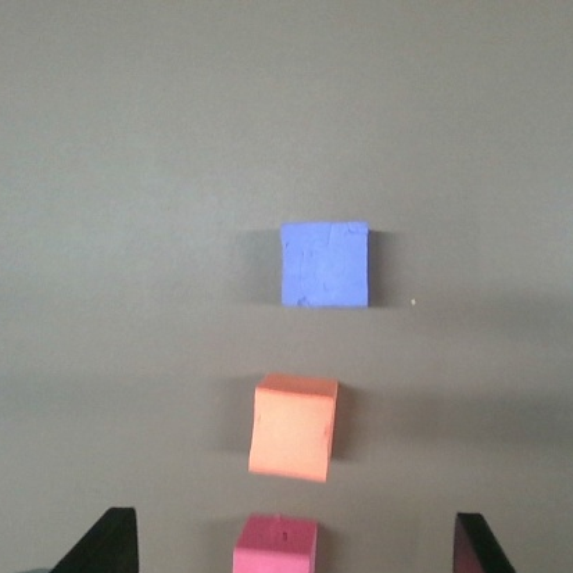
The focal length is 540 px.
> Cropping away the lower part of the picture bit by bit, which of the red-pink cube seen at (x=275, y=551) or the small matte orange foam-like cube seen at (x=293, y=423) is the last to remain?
the small matte orange foam-like cube
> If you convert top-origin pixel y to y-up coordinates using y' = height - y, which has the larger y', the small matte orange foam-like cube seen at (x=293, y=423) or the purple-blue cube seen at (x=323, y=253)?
the purple-blue cube
